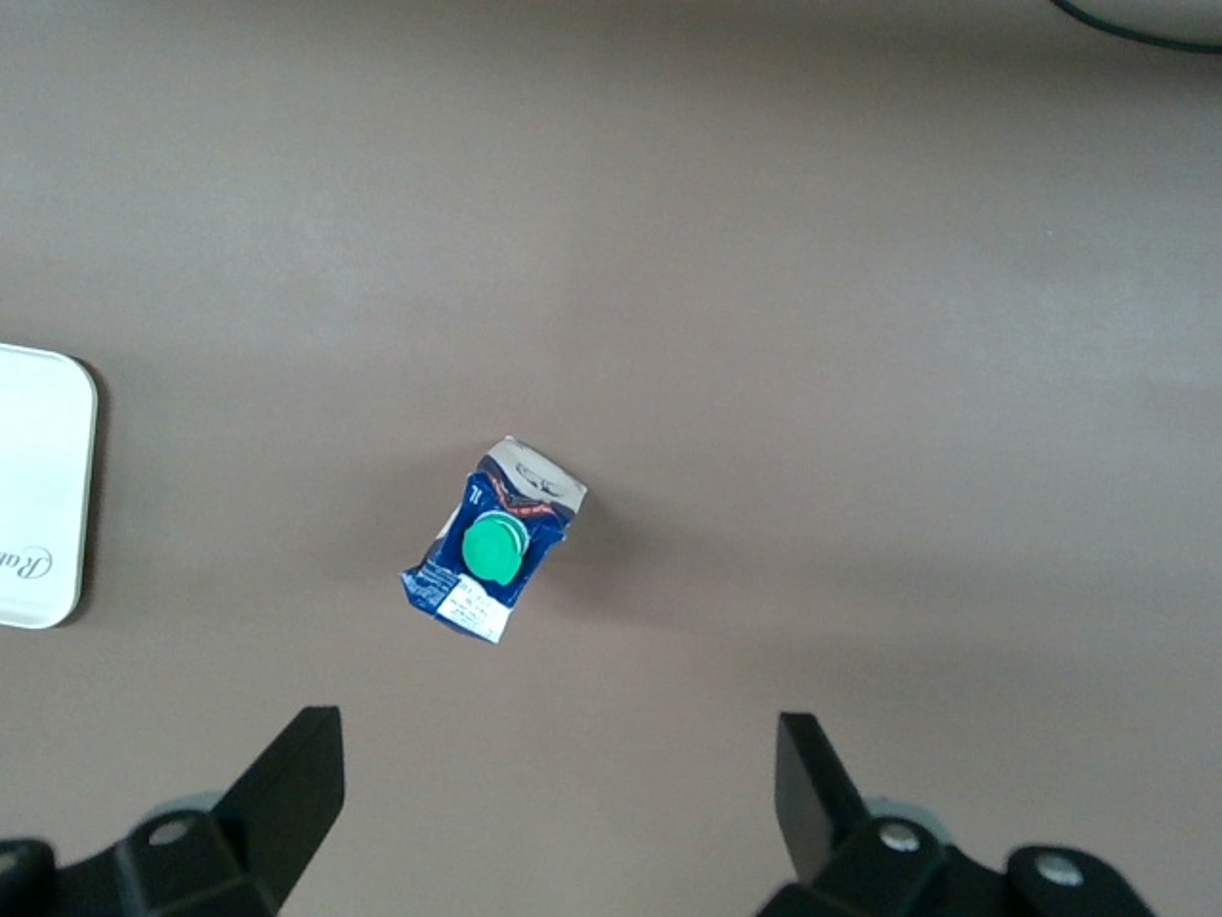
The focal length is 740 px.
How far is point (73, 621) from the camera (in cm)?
59.1
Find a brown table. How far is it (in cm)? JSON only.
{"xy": [917, 285], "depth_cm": 54.8}
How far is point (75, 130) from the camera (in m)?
0.545
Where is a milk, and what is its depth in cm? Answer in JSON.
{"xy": [493, 543], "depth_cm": 37.5}
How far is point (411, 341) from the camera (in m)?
0.559
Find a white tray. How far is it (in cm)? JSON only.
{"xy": [44, 490], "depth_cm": 57.2}
